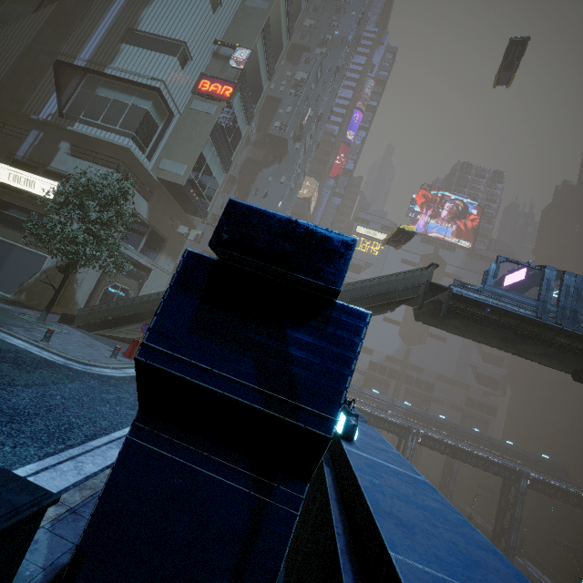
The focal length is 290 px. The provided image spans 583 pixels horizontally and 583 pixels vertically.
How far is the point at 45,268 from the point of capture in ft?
60.5

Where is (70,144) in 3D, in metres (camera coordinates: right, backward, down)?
(-15.64, -20.64, -10.42)

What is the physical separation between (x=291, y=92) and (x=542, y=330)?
42870mm

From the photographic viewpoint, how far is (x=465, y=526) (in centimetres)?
274

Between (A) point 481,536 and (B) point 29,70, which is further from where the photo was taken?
(B) point 29,70

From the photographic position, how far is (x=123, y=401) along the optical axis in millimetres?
8391

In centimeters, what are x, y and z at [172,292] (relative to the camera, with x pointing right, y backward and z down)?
(-104, -254, 1)

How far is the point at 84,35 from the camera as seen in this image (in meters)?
22.8

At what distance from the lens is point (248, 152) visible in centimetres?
4341

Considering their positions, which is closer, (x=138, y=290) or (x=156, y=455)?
(x=156, y=455)

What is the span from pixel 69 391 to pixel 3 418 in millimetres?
2407

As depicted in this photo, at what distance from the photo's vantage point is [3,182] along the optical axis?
19.2 m

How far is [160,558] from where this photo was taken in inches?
98.5

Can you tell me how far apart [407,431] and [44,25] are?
56214 mm

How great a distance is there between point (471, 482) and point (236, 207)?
84053mm

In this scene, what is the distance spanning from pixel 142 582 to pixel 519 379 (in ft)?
321

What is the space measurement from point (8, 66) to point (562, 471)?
3357 inches

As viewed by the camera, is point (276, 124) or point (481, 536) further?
point (276, 124)

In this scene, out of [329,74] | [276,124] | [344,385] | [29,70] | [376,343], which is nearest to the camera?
[344,385]

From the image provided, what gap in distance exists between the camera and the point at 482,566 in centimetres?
209

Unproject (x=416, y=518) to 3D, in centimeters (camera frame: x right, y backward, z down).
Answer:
(107, -249, 194)

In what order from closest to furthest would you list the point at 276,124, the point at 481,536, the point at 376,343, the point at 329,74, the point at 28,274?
1. the point at 481,536
2. the point at 28,274
3. the point at 276,124
4. the point at 329,74
5. the point at 376,343

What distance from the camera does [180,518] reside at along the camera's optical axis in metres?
2.56
